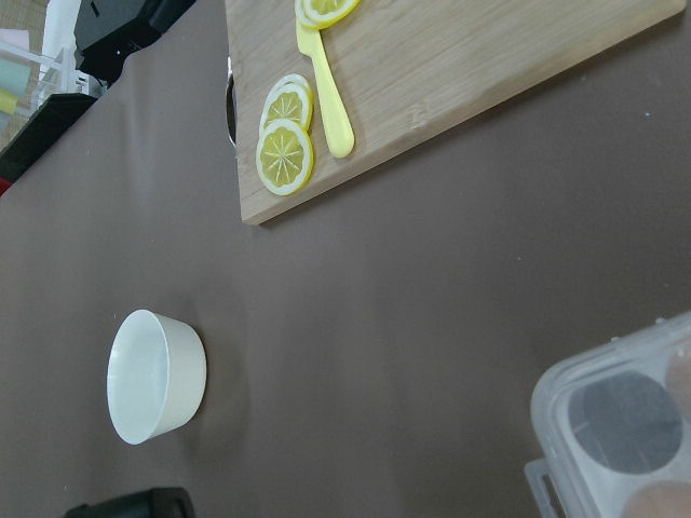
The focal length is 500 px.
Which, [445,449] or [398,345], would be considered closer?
[445,449]

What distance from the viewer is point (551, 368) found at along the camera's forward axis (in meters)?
0.257

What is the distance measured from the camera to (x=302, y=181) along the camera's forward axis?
0.374 m

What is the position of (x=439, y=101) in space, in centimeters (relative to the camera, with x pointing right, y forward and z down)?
(5.7, 30.6, -9.5)

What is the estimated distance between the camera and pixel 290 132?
0.377m

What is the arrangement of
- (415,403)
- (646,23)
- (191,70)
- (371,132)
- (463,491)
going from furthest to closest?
(191,70) → (371,132) → (415,403) → (463,491) → (646,23)

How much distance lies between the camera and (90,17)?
0.726m

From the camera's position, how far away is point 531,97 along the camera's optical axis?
0.284 metres

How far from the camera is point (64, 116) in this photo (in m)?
0.805

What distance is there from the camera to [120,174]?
0.656 meters

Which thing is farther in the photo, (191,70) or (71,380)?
(71,380)

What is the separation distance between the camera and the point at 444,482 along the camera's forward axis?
28.8 centimetres

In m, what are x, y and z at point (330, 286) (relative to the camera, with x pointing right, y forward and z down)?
(-0.012, 0.371, 0.022)

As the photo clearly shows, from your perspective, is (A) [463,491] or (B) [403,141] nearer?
(A) [463,491]

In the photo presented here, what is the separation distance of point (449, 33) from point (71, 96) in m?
0.682

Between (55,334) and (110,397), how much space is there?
0.323m

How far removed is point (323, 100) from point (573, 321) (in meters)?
0.226

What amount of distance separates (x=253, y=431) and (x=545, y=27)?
0.351 metres

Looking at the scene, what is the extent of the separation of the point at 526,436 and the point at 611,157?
0.150m

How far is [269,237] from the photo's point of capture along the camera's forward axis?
427 millimetres

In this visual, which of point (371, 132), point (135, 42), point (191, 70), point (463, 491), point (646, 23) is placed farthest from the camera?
point (135, 42)

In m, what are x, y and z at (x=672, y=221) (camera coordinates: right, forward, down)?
(0.151, 0.230, -0.017)

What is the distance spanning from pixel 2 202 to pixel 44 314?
43.1 cm
